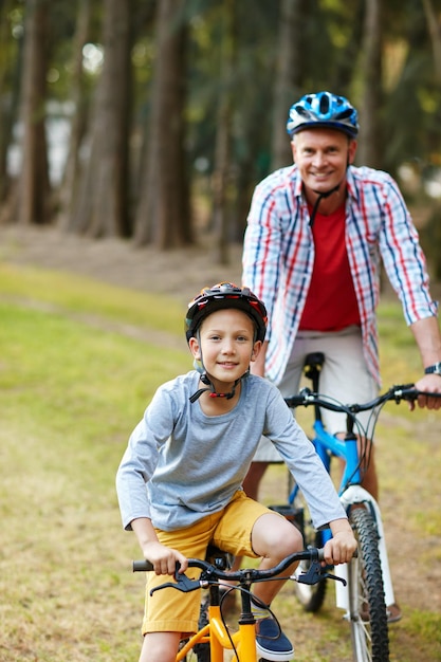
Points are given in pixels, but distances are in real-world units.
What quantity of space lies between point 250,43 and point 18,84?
15.5 metres

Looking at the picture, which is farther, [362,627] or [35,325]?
[35,325]

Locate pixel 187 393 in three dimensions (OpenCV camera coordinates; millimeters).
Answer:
(-106, 203, 3115)

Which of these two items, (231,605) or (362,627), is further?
(231,605)

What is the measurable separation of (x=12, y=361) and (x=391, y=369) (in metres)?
4.12

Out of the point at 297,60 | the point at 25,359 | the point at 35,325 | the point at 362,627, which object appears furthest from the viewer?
the point at 297,60

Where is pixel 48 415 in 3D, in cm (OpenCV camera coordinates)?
(-150, 73, 841)

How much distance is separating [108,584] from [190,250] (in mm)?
15896

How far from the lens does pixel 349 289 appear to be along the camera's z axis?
4.13m

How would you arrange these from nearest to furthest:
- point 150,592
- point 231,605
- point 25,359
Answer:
point 150,592 → point 231,605 → point 25,359

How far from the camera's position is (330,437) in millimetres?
3977

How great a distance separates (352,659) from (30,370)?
22.2 ft

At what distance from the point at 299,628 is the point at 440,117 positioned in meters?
12.2

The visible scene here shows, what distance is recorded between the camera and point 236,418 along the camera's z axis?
3.13 m

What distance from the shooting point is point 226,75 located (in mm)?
17188

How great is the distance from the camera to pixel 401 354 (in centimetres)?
1063

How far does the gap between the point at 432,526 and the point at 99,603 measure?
87.9 inches

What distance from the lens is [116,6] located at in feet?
74.3

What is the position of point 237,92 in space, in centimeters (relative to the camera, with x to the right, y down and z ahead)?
(30, -420, 1697)

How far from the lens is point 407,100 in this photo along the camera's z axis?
15.5m

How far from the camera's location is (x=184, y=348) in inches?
460

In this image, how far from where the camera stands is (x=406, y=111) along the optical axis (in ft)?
51.4

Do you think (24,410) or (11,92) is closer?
(24,410)
